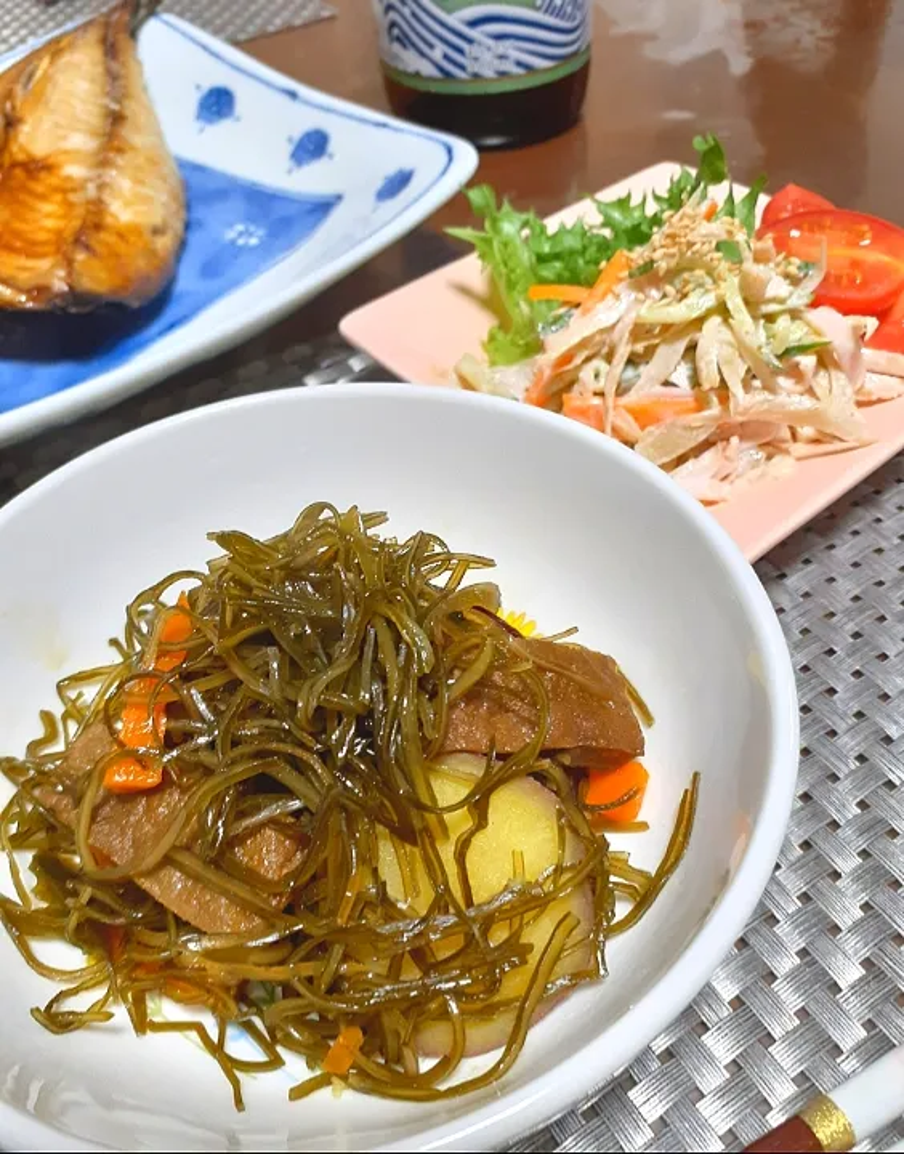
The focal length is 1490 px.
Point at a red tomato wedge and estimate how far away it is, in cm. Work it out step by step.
Position in the image: (791, 204)
Edges: (763, 215), (824, 197)
Apparent size = √((824 - 763)² + (215 - 197)²) = 64 px
Real size ≈ 1.7 cm
Depth = focal length · real size / apparent size = 1490 · 1.7 / 64 = 39.6 cm
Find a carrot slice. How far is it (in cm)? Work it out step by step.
Position in the image: (148, 715)
Edges: (124, 792), (183, 593)
Apparent size = √((183 - 124)² + (792 - 593)²) = 208 px
Real size ≈ 3.7 cm
Depth = focal length · real size / apparent size = 1490 · 3.7 / 208 = 26.5 cm
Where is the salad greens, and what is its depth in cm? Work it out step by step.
Position in the image: (574, 246)
Edges: (494, 287), (763, 178)
Apparent size = √((763 - 494)² + (287 - 178)²) = 290 px
Real size ≈ 7.6 cm
Depth = focal length · real size / apparent size = 1490 · 7.6 / 290 = 39.0 cm
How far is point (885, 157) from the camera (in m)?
0.444
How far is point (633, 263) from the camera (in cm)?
37.7
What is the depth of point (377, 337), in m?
0.369
